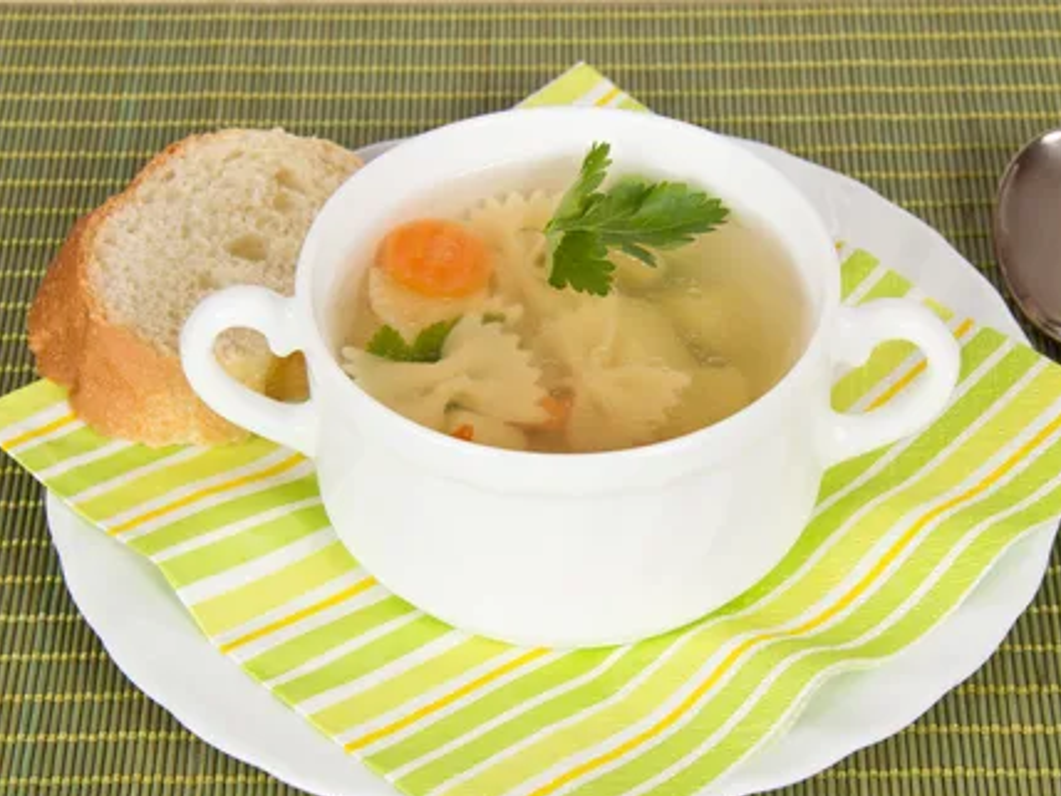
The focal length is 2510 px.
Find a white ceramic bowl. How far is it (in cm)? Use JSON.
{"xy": [571, 504], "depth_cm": 54.0}
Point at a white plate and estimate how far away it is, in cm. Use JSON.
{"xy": [784, 760], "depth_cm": 55.1}
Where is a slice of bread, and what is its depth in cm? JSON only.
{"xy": [174, 271], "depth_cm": 64.4}
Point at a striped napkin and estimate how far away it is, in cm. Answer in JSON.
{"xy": [628, 703], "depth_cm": 56.4}
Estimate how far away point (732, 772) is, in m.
0.55
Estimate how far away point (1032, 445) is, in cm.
61.5
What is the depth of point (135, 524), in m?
0.59
